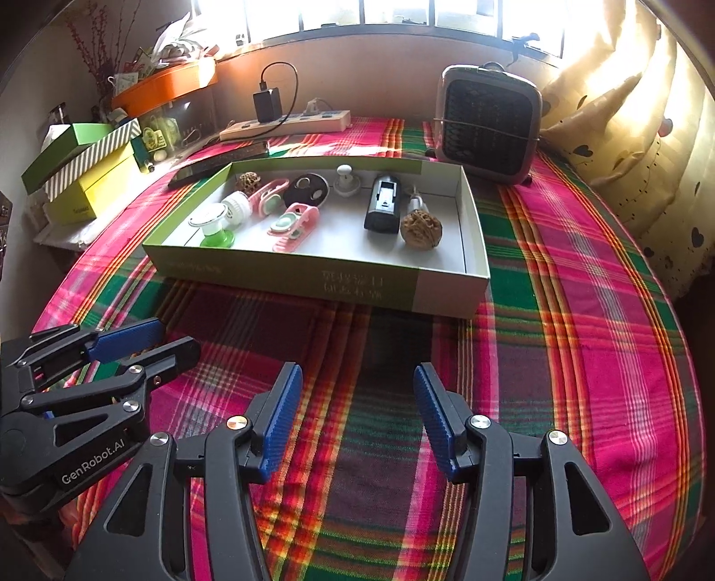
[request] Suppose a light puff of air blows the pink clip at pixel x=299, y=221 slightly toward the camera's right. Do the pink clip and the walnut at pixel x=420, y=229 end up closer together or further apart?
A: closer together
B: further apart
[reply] A
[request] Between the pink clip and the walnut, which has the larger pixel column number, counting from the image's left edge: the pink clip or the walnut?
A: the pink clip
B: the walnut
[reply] B
